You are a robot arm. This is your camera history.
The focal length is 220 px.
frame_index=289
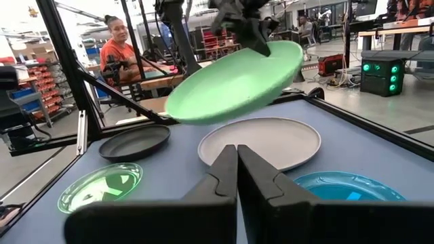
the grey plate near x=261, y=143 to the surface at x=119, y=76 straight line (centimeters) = 191
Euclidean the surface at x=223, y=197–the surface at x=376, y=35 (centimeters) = 386
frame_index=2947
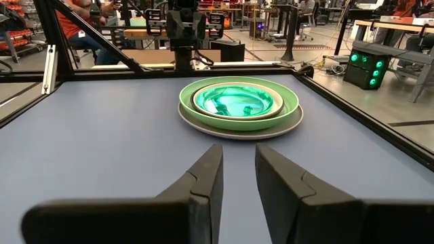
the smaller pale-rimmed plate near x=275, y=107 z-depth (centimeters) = 42
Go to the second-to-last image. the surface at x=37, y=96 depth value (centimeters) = 374
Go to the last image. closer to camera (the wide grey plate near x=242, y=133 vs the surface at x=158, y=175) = surface at x=158, y=175
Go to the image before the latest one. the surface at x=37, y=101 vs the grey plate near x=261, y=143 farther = surface at x=37, y=101
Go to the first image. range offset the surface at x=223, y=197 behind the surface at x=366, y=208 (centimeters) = 2
